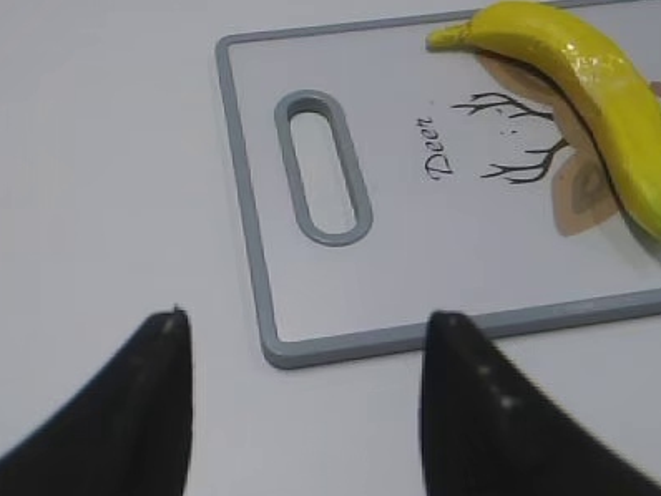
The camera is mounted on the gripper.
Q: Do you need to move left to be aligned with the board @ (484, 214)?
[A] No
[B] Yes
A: [A]
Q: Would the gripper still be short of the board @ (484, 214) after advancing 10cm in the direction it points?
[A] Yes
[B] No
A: [A]
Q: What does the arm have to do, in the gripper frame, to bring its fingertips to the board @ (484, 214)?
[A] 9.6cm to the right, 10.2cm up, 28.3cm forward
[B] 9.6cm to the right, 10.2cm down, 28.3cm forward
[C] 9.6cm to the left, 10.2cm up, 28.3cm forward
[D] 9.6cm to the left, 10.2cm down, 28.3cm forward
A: [B]
